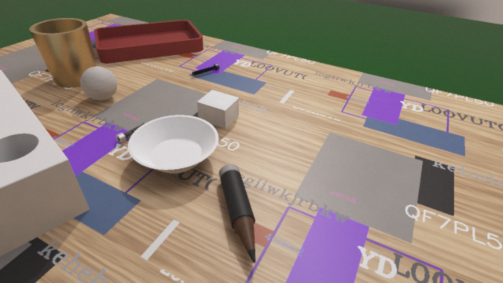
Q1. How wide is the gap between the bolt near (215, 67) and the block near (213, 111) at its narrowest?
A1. 8.3 cm.

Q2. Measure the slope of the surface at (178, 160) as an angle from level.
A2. 0 deg.

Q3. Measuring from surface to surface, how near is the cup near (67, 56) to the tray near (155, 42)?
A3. 2.5 cm.

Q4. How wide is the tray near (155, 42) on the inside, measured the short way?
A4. 9.2 cm.

